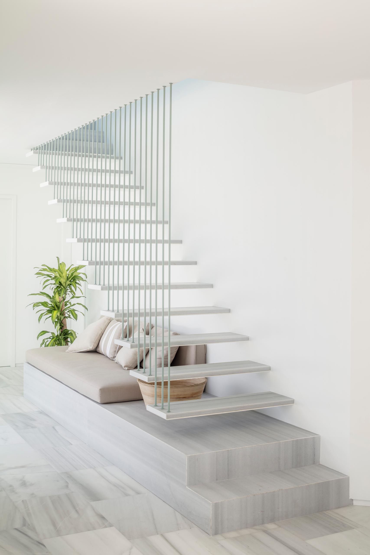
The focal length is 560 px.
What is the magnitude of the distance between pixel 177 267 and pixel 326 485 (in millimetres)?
2353

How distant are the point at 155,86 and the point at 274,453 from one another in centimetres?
222

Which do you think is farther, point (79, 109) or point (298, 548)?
point (79, 109)

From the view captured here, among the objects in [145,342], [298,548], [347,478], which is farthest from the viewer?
[145,342]

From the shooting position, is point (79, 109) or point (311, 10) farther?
point (79, 109)

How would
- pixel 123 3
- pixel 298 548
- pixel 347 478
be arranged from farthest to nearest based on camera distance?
pixel 347 478 > pixel 298 548 > pixel 123 3

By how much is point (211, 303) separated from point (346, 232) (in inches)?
59.2

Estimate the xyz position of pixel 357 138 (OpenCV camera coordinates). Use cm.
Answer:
(94, -75, 305)

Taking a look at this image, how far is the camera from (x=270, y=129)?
368 centimetres

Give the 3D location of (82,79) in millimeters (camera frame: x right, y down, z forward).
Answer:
(-589, -1136, 3230)

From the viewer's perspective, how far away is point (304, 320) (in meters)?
3.39

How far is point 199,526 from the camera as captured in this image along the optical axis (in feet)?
9.21

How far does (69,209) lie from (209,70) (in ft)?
8.42

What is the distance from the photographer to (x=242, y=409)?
3.27m

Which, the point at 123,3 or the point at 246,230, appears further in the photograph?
the point at 246,230

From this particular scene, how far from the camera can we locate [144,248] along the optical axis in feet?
17.6

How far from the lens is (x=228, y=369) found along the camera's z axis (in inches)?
139

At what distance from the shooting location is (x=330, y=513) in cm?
303

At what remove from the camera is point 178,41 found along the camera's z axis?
2504mm

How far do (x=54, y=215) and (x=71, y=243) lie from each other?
16.4 inches

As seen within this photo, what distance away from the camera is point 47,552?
8.39 feet

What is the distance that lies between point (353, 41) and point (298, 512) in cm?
232

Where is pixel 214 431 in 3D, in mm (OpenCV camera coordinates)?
(173, 919, 3355)
